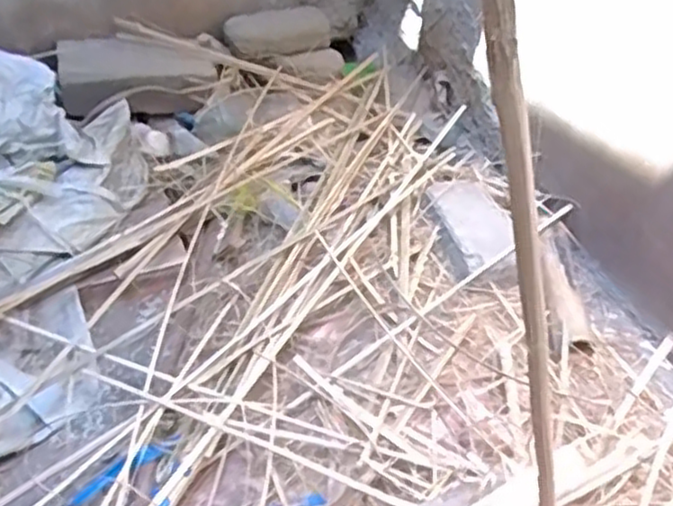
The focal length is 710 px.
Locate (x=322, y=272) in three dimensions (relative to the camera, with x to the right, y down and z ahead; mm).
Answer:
(-21, 29, 1070)

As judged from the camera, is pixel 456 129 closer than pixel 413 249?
No

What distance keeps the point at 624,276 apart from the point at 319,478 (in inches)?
21.11

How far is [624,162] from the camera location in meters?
0.993

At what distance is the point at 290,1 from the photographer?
143.1 centimetres

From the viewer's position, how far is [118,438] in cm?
86.9

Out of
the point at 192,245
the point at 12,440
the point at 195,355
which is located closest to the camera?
the point at 12,440

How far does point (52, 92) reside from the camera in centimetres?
119.0

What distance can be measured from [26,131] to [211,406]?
0.600 metres

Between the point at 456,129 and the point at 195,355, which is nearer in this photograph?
the point at 195,355

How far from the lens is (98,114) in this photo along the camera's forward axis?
47.17 inches

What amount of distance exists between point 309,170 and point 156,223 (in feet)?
0.906

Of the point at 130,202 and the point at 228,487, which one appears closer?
the point at 228,487

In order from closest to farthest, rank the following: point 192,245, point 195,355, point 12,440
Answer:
point 12,440 → point 195,355 → point 192,245

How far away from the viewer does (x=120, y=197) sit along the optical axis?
44.10 inches

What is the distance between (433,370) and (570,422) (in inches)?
7.65

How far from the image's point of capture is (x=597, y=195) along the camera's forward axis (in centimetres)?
106.1

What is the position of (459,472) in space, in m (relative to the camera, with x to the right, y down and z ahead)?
(0.138, 0.247, 0.809)

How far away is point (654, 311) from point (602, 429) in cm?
25.1

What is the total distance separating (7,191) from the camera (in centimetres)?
102.5

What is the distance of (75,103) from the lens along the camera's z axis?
126.0 centimetres

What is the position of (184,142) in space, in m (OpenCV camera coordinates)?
(-0.271, -0.197, 1.273)

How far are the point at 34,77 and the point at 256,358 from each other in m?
0.617
